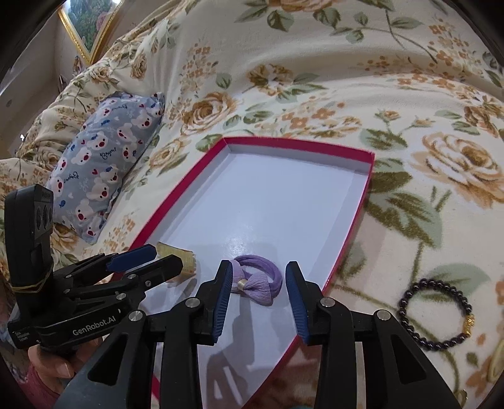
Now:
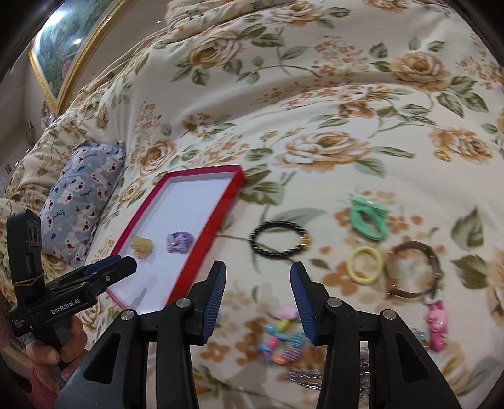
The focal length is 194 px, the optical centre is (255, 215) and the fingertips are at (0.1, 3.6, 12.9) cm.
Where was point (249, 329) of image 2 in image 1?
out of view
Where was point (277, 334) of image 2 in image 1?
out of view
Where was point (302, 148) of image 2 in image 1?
[447, 153]
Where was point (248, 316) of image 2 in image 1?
out of view
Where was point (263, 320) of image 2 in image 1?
out of view
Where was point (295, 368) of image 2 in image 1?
out of view
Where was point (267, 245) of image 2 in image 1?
[423, 325]
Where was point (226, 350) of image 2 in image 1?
out of view
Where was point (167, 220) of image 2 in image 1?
[224, 216]
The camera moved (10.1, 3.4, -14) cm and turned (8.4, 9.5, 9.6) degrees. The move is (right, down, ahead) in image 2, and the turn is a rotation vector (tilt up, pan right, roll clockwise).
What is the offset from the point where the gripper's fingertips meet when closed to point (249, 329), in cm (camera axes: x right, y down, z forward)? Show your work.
In image 1: out of view, so can't triangulate
Depth by eye ≈ 16.0 cm
Right of the camera ≈ -0.6 cm
Down from the camera ≈ 10.8 cm
From the fingertips = (right, down, depth) − fingertips = (-0.6, 10.8, 16.0) − (0.1, 3.6, 12.9) = (-0.7, 7.2, 3.1) cm
Between the fingers? no
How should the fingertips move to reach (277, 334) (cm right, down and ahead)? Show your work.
In image 1: out of view, so can't triangulate
Depth by eye ≈ 14.3 cm
Right of the camera ≈ 1.9 cm
Down from the camera ≈ 10.2 cm
From the fingertips = (right, down, depth) − fingertips = (1.9, 10.2, 14.3) − (0.1, 3.6, 12.9) = (1.8, 6.6, 1.4) cm
Between the fingers? no
